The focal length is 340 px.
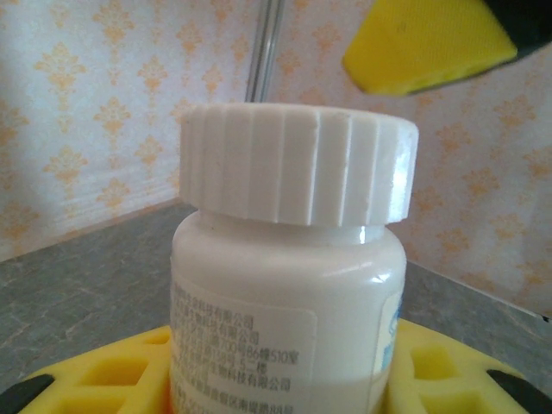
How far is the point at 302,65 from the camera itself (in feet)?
2.308

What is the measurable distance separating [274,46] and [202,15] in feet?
0.633

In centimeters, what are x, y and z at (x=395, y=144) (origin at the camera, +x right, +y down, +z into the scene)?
(1.8, -0.9, 5.0)

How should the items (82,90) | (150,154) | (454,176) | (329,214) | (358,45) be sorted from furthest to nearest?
(454,176)
(150,154)
(82,90)
(358,45)
(329,214)

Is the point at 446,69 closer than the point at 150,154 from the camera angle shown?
Yes

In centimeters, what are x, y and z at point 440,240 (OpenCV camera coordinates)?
(33.0, 6.4, 66.0)

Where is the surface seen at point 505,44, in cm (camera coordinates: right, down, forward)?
(8.6, -6.0, 12.3)

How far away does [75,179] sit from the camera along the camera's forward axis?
18.66 inches

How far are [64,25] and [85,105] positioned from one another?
0.096 m

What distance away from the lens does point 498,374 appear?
6.0cm

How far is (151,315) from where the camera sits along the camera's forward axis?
374mm

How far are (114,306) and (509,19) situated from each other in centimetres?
40.5

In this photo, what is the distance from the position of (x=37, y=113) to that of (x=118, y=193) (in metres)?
0.175

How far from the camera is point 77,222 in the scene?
1.634 ft

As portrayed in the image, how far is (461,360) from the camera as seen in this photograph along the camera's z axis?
0.064 metres

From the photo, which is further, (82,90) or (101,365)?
(82,90)

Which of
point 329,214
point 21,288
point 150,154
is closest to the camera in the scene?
point 329,214

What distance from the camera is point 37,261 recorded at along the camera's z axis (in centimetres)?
41.4

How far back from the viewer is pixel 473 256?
0.638m

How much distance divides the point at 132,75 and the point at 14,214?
244 mm

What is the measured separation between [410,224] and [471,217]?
109 mm

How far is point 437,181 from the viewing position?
635mm
